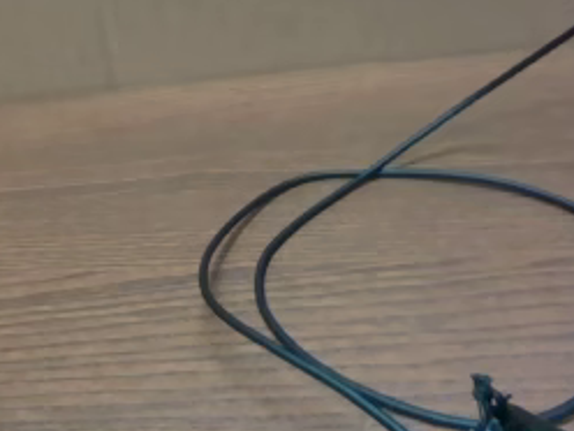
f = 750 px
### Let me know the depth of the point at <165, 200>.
~47.2 cm

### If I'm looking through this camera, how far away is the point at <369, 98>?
~56.1 cm

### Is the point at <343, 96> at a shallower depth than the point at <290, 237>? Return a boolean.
False

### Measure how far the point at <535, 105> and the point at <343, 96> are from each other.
~12.4 cm

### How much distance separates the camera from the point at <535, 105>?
~53.2 cm

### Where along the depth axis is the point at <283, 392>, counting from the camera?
~33.6 cm

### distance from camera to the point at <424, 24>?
~60.0 cm

